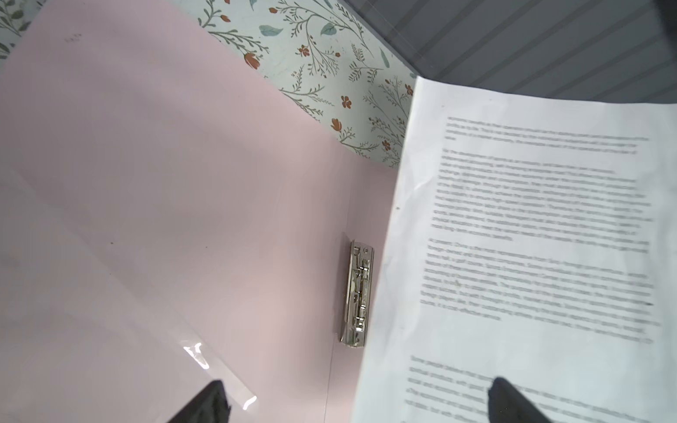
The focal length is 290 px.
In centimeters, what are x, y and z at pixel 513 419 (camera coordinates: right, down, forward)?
(4.8, 5.3, 7.4)

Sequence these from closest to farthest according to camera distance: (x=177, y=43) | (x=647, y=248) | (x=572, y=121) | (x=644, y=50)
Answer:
(x=647, y=248) < (x=572, y=121) < (x=177, y=43) < (x=644, y=50)

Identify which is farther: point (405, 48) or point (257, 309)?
point (405, 48)

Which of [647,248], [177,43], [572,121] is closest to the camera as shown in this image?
[647,248]

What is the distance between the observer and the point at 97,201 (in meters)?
0.206

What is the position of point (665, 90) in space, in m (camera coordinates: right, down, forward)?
(0.553, -0.191, 0.470)

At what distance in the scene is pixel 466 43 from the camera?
18.88 inches

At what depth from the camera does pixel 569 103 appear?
0.722ft

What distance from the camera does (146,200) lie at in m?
0.222

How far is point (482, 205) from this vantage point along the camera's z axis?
0.678 feet

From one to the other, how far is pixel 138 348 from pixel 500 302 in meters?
0.238

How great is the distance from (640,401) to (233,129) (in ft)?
1.123

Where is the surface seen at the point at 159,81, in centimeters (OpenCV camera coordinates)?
(-14.3, -9.7, 25.2)

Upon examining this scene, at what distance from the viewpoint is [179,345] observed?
0.676 feet

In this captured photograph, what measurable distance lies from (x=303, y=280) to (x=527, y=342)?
0.594 feet

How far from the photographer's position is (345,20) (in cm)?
41.7

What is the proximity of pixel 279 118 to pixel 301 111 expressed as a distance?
3.2 centimetres

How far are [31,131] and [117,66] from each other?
0.073 m

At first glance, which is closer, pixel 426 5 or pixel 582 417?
pixel 582 417

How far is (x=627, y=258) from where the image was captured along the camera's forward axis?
0.177 metres

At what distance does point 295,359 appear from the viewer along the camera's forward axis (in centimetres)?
24.6

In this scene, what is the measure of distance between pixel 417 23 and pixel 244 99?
0.330 meters

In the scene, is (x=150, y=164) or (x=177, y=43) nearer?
(x=150, y=164)
